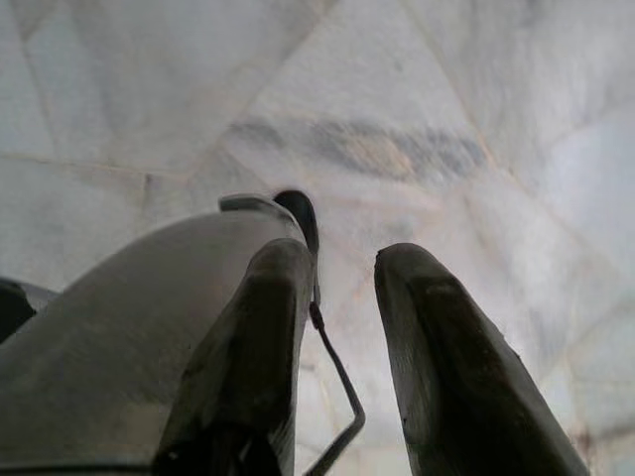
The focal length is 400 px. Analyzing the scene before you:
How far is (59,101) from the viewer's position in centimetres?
63.8

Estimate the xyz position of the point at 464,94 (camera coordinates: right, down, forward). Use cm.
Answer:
(23.1, -21.2, 60.7)

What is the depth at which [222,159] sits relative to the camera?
2.093 ft

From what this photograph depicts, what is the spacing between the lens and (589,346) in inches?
25.66

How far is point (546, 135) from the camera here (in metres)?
0.61

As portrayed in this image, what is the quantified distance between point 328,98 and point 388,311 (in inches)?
22.65

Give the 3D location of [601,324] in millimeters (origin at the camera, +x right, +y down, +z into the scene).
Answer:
(470, 149, 646)

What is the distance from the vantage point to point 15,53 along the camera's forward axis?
0.64 meters

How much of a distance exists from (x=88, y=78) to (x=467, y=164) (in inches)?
24.10

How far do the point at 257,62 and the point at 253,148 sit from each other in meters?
0.13

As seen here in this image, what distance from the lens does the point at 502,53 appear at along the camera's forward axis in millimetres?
599

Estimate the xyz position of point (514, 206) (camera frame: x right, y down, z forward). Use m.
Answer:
(0.316, -0.042, 0.626)

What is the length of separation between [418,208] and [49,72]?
626 millimetres

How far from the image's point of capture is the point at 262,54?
613 mm

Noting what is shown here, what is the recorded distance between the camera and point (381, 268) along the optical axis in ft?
0.31

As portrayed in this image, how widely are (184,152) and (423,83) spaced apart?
38.7cm

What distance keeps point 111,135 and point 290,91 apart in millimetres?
293

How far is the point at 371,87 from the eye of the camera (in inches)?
24.06
